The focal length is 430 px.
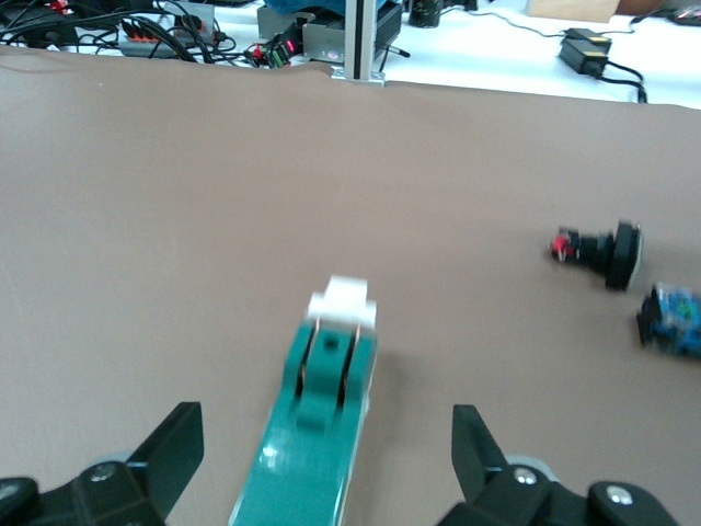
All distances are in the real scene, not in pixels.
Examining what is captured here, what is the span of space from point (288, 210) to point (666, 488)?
0.325 m

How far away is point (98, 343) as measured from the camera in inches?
10.65

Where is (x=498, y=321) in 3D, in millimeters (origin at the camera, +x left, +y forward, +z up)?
(-102, 299, -38)

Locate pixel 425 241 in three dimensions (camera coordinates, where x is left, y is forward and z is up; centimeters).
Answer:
(-6.1, 36.3, 2.2)

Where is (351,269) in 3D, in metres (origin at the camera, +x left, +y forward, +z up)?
(0.002, 0.333, -0.001)

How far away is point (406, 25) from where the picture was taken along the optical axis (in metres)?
1.004

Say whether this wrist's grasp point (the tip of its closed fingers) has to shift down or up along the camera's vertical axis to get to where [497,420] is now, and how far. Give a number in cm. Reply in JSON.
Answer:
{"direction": "down", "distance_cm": 2.5}

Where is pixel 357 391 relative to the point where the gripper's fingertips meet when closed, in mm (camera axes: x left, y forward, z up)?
(-12, 45, 1)

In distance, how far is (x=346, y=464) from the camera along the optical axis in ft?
0.625

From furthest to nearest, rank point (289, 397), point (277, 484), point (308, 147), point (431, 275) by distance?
point (308, 147), point (431, 275), point (289, 397), point (277, 484)

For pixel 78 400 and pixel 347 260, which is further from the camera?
pixel 347 260

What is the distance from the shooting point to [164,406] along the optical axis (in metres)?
0.241

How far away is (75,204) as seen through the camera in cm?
38.3

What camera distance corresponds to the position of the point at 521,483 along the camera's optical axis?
3.97 inches

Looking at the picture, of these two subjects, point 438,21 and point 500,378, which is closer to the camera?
point 500,378

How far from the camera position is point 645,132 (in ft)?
1.821

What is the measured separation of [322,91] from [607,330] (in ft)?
1.602

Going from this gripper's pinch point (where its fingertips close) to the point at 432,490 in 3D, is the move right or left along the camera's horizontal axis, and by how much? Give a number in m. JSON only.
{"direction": "right", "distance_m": 0.050}

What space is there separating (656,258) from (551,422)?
0.209 meters

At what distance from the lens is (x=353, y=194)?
0.413 m

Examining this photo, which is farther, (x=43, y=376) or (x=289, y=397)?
(x=43, y=376)

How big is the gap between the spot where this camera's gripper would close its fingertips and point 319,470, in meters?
0.037

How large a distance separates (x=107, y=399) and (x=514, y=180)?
1.337 feet

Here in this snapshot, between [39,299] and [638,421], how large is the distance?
396mm

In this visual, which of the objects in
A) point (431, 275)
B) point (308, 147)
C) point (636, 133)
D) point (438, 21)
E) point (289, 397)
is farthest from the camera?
point (438, 21)

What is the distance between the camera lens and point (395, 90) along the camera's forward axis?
0.628m

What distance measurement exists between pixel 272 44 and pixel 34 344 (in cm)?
62.2
